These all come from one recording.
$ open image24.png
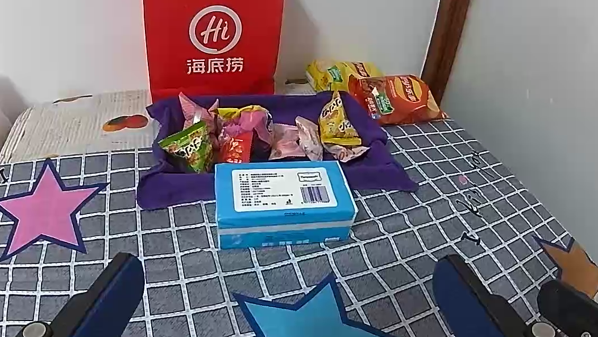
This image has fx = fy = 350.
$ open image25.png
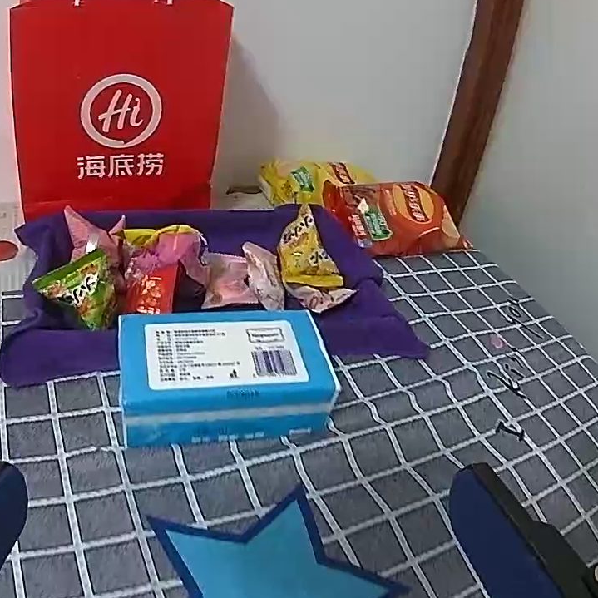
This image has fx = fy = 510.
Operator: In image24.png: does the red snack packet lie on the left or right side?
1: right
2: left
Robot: 1
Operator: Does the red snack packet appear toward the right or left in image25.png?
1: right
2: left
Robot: 2
